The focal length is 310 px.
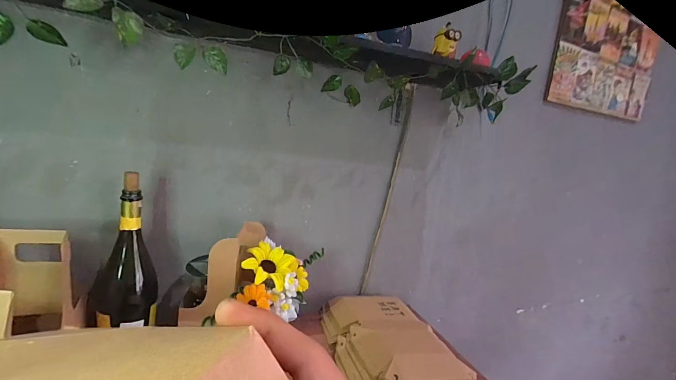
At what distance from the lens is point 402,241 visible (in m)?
0.80

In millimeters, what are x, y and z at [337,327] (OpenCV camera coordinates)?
(-2, 291, 652)

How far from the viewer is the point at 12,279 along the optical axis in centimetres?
43.6

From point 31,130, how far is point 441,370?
0.81m

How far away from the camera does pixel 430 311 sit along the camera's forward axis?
0.87m

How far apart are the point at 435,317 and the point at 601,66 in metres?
0.92

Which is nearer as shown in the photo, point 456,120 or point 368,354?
point 368,354

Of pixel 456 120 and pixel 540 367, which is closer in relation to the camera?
pixel 456 120

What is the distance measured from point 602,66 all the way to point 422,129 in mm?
673

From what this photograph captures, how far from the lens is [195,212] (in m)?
0.61

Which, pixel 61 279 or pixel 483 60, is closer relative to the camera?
pixel 61 279

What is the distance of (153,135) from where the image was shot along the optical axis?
573mm

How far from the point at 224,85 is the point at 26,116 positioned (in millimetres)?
318

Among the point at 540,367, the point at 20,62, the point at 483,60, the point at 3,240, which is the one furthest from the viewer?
the point at 540,367

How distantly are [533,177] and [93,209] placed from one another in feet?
5.45

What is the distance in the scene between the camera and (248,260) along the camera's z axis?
544 millimetres

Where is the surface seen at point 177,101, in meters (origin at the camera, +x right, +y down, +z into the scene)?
(-0.298, -0.163, 0.570)

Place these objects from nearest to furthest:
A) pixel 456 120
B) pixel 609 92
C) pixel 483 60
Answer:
pixel 483 60
pixel 456 120
pixel 609 92

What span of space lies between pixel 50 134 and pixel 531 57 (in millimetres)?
1105

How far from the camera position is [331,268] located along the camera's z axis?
0.74 m

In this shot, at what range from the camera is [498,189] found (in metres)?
1.55

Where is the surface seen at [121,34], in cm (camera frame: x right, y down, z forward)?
(-26.8, -19.2, 37.9)

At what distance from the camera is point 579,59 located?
89.6 centimetres
